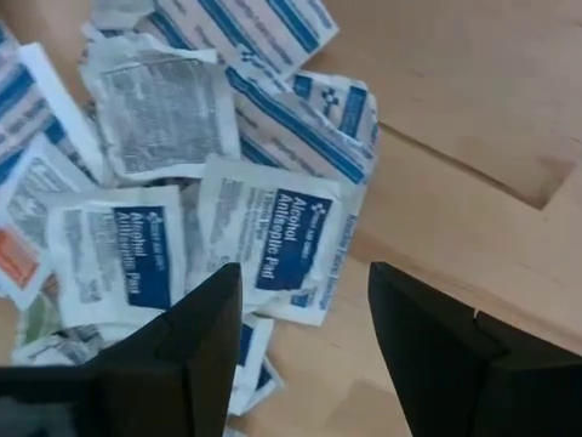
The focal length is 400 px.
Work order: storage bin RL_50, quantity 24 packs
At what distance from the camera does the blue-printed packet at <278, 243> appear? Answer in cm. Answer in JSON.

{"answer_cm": 14.0}

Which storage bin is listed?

RL_50

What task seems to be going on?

Picking up small first-aid packets

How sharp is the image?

Somewhat soft and blurry

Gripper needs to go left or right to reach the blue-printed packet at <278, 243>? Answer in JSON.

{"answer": "left"}

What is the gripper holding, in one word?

Nothing

